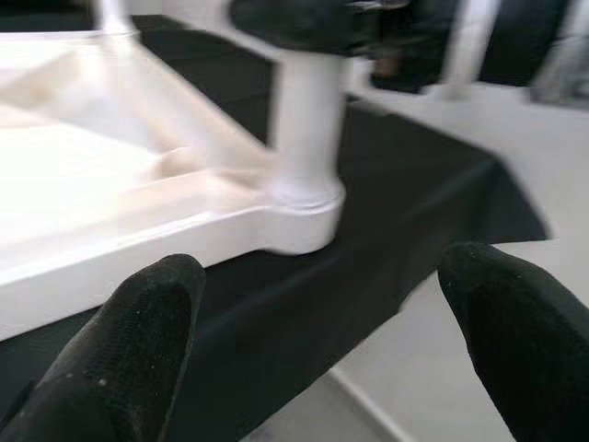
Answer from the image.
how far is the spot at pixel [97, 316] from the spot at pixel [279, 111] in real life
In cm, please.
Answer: 17.5cm
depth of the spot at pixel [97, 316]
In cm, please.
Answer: 6.8cm
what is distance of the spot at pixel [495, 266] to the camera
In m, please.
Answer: 0.081m
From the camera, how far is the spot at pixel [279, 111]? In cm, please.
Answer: 22.1cm
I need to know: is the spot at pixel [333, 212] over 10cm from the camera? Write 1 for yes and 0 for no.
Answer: 1
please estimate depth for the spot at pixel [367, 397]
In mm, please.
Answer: 823mm
